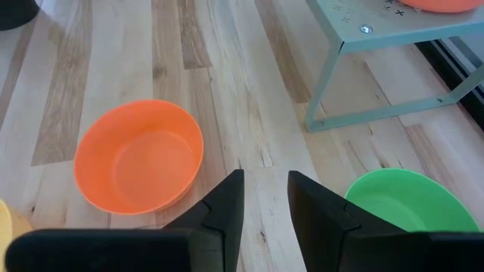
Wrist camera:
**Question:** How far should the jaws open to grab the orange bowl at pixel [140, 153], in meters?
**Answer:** 0.117 m

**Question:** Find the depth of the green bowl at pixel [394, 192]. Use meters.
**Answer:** 0.232 m

